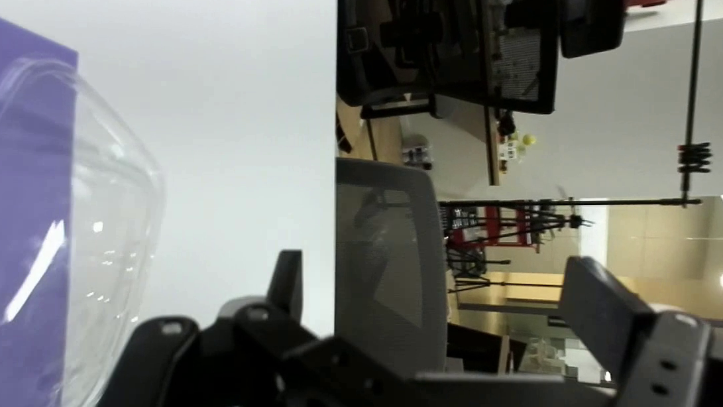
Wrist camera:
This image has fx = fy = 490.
What distance separates the spot at (214,85) from the camera? -> 1.3 feet
Verify: the spot at (20,153) has smaller depth from the camera than the spot at (480,194). -> yes
Range to the spot at (384,385)? -> 0.3 feet
From where this photo was taken, how far away is the spot at (500,349)? -> 6.8 feet
How far are the spot at (20,153) and the spot at (214,85) from each other? -> 0.6 feet
